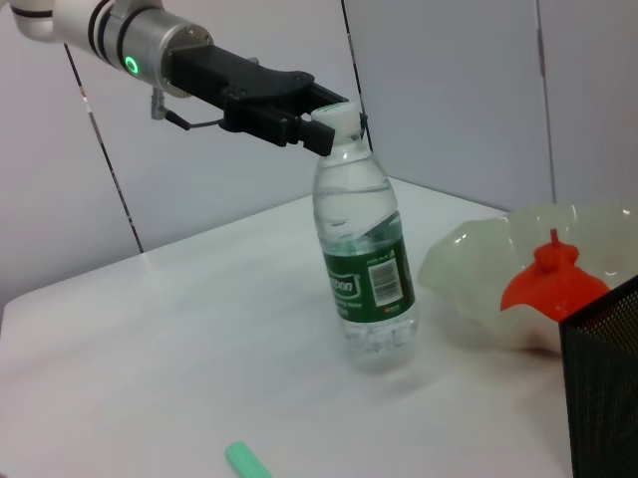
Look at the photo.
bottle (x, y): x=365, y=269
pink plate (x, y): Pink plate not found
